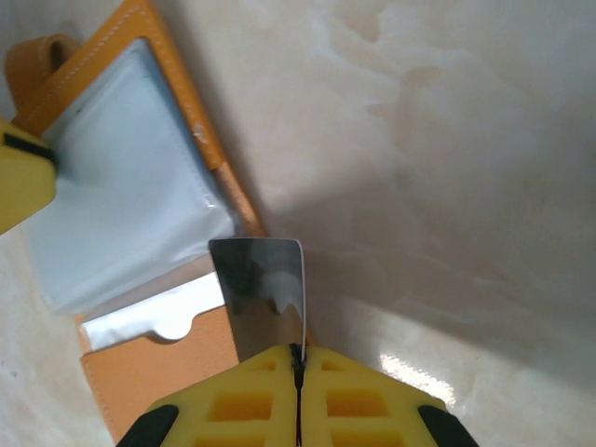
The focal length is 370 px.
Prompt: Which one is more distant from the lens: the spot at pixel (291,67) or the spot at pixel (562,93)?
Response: The spot at pixel (291,67)

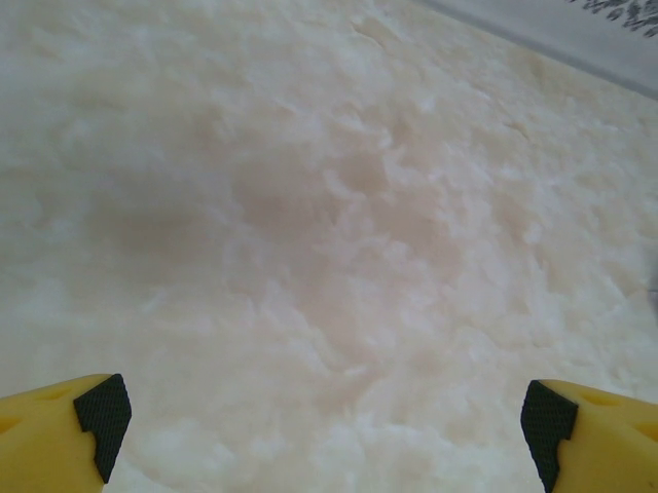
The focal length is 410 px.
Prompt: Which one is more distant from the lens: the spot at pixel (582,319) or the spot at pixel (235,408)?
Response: The spot at pixel (582,319)

